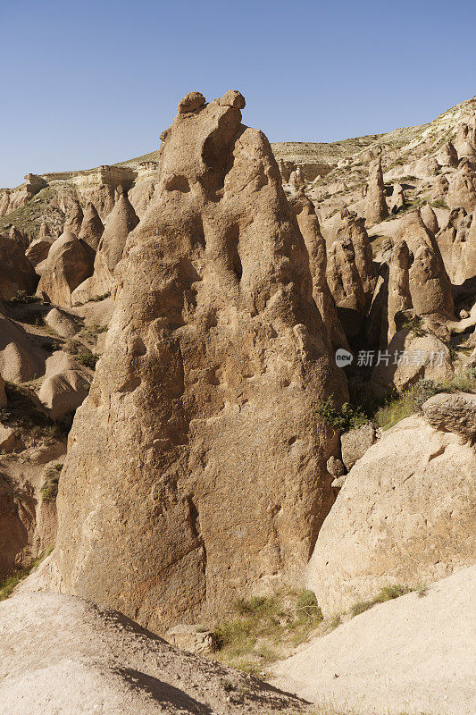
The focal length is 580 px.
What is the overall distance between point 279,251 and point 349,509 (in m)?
5.89

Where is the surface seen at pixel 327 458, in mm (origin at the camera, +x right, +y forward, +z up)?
(1920, 12398, -2160)

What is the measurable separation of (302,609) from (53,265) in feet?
104

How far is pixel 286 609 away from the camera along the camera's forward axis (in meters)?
11.6

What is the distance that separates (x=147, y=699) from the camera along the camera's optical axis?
6305mm

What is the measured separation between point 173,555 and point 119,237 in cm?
2693

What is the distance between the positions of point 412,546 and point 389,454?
69.5 inches

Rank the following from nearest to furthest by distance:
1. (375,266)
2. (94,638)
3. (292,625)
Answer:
(94,638) → (292,625) → (375,266)

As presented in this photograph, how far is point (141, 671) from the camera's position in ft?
24.1

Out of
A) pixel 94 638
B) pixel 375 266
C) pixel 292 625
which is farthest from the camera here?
pixel 375 266

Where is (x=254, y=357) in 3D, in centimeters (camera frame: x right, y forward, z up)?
(38, 1292, 1)

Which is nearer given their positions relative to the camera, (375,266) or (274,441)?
(274,441)

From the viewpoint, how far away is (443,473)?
10.1 metres

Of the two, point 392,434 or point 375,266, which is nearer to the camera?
point 392,434

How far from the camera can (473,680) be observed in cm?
737

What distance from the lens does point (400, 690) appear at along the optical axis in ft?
25.2

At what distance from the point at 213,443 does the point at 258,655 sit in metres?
4.25

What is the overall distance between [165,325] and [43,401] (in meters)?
12.7

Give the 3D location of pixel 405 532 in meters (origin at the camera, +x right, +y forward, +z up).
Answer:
(2.98, 10.24, -3.10)

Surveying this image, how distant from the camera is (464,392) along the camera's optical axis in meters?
12.0

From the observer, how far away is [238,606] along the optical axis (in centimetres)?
1184

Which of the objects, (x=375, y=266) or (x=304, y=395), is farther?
(x=375, y=266)

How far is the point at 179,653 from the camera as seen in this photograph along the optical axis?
27.3ft
